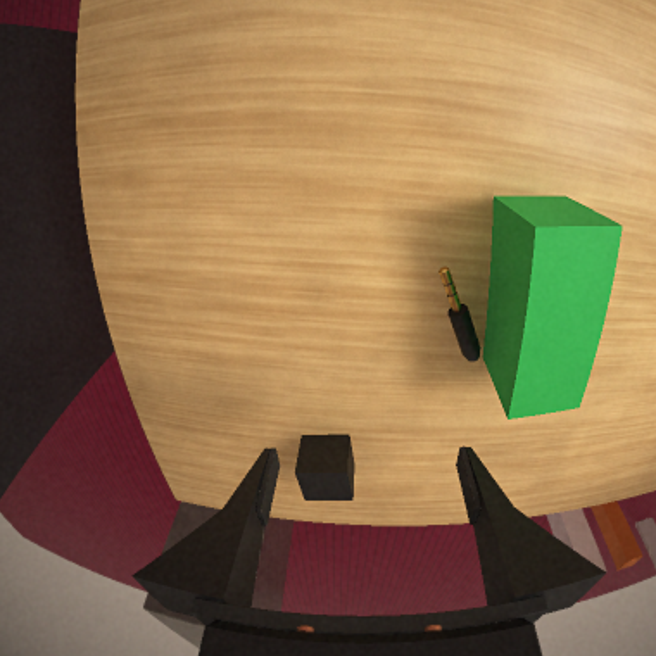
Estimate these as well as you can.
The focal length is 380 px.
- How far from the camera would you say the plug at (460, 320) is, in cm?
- Around 22 cm.
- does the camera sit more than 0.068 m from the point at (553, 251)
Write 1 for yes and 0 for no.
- 1
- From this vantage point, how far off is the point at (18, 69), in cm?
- Around 29 cm.
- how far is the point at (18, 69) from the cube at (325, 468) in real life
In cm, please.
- Around 57 cm.
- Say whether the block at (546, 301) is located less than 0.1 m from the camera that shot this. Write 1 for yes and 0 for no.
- 0
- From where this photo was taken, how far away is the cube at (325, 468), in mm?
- Around 271 mm.
